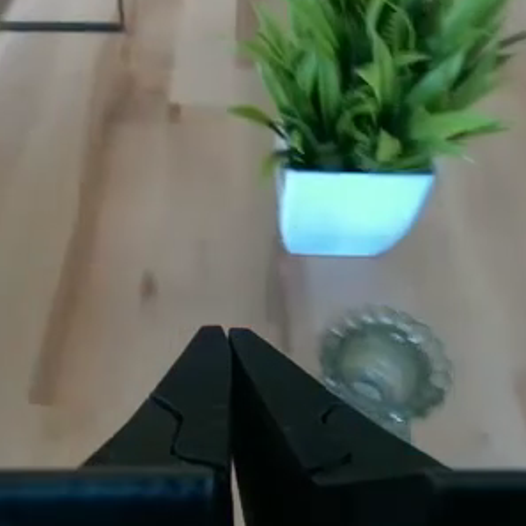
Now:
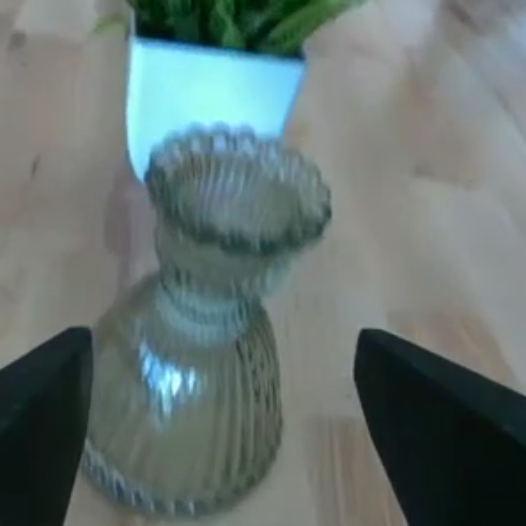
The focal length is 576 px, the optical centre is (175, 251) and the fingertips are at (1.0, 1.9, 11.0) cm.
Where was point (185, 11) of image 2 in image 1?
[328, 144]
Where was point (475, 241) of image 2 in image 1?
out of view
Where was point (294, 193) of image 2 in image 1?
[425, 360]
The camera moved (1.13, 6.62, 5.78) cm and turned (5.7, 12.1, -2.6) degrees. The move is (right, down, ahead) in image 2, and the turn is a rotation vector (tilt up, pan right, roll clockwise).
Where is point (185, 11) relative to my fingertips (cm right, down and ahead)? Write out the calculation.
In image 1: (328, 144)
Lens distortion: small
Corrected for the turn = (328, 144) rotated by (-5.7, -12.1, 2.6) degrees = (205, 209)
Disparity in y = 209 − 11 = 198 px
Pixels from centre = 209 − 251 = -42 px
Depth = (focal length × move down − pixels from centre × move ahead) ÷ disparity = (576 × 6.62 − (-42) × 5.78) ÷ 198 = (3813.12 − (-242.76)) ÷ 198 = 4055.88 ÷ 198 = 20.5 cm
Right of the camera = (x − centre x) × depth ÷ focal length = (185 − 175) × 20.5 ÷ 576 = 0.4 cm
Down from the camera = (y − centre y) × depth ÷ focal length = (11 − 251) × 20.5 ÷ 576 = -8.5 cm
From the fingertips = (right, down, depth) − fingertips = (0.4, -8.5, 20.5) − (1.0, 1.9, 11.0) = (-0.6, -10.4, 9.5) cm
Between the fingers? no
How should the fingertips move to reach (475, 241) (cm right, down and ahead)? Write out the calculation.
In image 1: out of view, so can't triangulate
Depth ≈ 27.3 cm
Right of the camera ≈ 14.4 cm
Down from the camera ≈ -0.5 cm
From the fingertips = (right, down, depth) − fingertips = (14.4, -0.5, 27.3) − (1.0, 1.9, 11.0) = (13.4, -2.4, 16.3) cm
Between the fingers? no
